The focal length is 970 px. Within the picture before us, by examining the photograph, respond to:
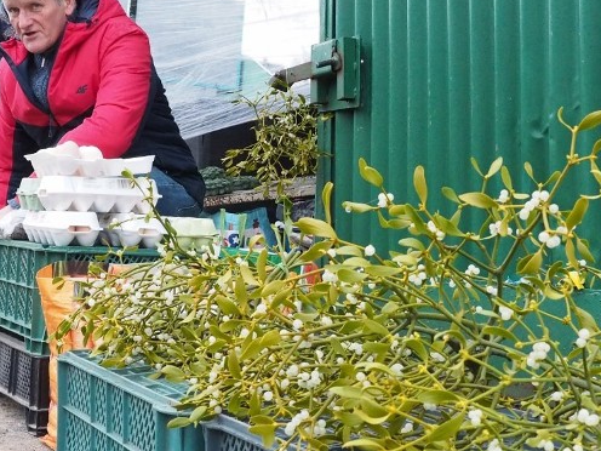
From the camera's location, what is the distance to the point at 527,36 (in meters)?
3.63

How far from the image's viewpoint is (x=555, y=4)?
3.52 metres

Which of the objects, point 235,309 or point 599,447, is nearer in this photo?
point 599,447

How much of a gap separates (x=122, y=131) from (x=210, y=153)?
4.04m

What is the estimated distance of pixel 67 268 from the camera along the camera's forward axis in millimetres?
3516

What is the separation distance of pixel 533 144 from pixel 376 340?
2097mm

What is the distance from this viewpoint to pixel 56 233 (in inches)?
140

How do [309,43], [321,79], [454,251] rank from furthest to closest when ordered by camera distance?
1. [309,43]
2. [321,79]
3. [454,251]

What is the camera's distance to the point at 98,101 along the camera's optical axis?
4.30 meters

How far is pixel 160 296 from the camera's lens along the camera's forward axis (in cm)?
257

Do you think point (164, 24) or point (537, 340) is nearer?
point (537, 340)

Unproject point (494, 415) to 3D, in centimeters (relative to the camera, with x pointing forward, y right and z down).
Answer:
(138, 28, 27)

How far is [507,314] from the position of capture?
5.10 feet

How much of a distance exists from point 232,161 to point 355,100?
291 centimetres

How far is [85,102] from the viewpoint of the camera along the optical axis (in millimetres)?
4473

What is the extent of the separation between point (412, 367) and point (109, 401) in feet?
3.92

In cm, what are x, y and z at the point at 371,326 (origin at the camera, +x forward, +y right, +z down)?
(157, 12, 16)

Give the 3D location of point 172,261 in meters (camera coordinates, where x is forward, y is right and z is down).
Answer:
(2.59, -0.34, 0.10)

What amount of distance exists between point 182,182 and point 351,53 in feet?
3.26

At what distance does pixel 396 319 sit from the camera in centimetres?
172

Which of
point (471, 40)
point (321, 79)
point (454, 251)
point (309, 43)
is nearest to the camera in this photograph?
point (454, 251)

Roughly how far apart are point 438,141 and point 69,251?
5.11 feet

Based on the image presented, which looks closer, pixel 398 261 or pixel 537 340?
pixel 537 340
